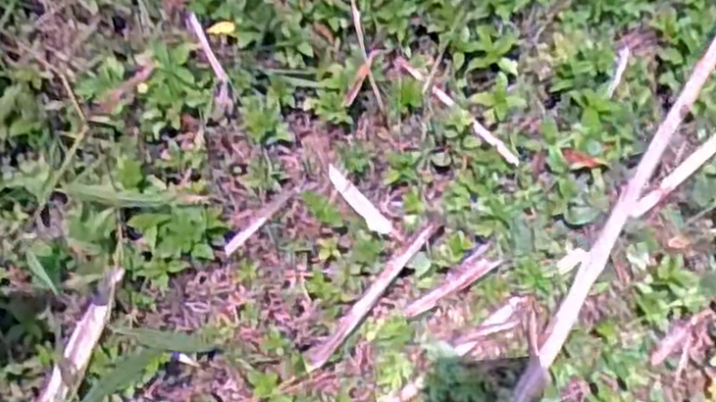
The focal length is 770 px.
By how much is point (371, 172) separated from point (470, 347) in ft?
0.664

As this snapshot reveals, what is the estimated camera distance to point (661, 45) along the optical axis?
90.7 cm

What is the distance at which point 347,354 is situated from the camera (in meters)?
0.731

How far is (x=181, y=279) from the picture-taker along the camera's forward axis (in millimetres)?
767

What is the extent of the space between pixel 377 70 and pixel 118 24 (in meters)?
0.303

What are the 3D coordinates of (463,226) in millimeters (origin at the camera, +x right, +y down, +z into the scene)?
(104, 25, 754)

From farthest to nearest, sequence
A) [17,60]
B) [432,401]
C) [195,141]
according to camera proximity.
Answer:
1. [17,60]
2. [195,141]
3. [432,401]

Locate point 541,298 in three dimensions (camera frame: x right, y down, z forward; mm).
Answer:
(174, 92, 722)

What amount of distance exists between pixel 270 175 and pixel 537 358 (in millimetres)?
314

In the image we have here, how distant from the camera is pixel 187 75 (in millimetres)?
807

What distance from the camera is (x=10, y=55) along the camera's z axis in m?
0.868

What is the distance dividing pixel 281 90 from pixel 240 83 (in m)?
0.046

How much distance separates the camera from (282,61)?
82.6 centimetres

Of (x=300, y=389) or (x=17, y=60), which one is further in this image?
(x=17, y=60)

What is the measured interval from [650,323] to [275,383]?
14.18 inches

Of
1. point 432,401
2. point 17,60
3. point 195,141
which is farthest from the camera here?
point 17,60

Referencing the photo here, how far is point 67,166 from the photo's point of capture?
32.13 inches

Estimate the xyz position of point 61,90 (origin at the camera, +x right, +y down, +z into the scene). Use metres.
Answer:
(-0.331, -0.123, 0.855)

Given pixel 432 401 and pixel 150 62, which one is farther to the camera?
pixel 150 62

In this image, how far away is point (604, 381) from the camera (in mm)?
704

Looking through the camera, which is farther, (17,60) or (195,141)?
(17,60)

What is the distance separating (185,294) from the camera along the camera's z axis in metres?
0.772

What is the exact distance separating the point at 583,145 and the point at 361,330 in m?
0.293
